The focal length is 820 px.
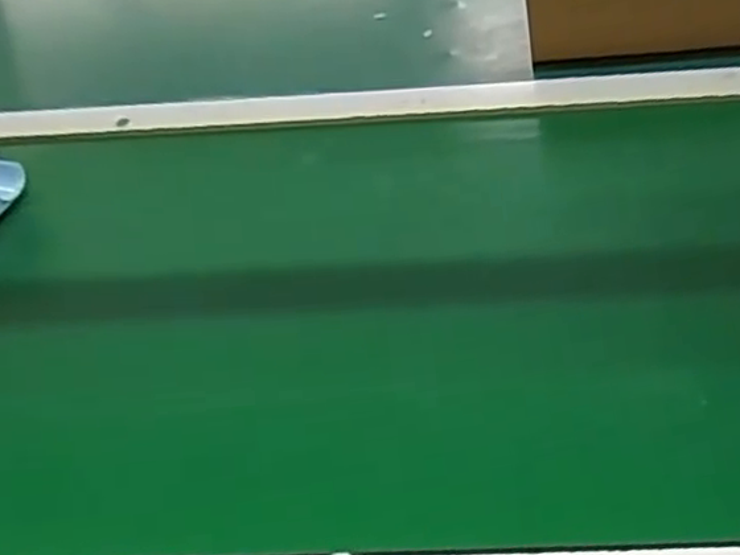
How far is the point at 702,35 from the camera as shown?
2.306 feet

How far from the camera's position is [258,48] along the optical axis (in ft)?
3.316

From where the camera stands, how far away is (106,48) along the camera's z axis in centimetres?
117.6

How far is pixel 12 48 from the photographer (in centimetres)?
122.5

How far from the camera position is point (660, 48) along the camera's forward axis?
2.378 ft

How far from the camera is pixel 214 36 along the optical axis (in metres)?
1.050

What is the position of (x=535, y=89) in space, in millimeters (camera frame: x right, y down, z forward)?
(156, -171, 736)

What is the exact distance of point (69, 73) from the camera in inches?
47.70

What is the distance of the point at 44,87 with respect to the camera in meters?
1.230

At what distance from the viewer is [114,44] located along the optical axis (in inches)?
45.91
